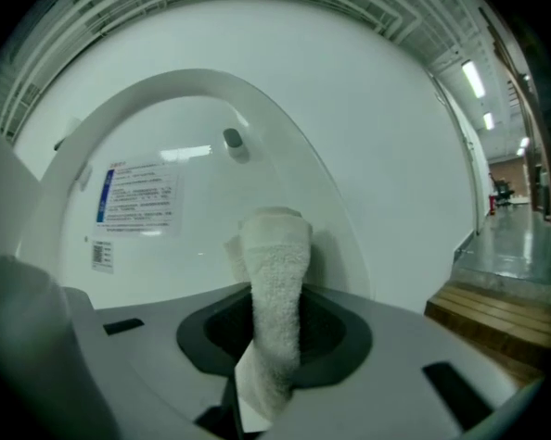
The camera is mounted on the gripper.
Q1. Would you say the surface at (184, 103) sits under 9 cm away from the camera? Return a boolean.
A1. false

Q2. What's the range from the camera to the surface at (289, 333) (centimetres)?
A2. Estimated at 7.5 cm.

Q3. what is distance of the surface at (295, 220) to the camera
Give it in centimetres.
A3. 9.5 cm from the camera.

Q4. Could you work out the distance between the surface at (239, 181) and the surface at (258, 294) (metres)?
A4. approx 0.118 m

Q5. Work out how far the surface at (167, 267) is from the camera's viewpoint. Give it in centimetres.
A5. 12.1 cm from the camera.

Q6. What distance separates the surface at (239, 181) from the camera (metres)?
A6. 0.152 m or so.

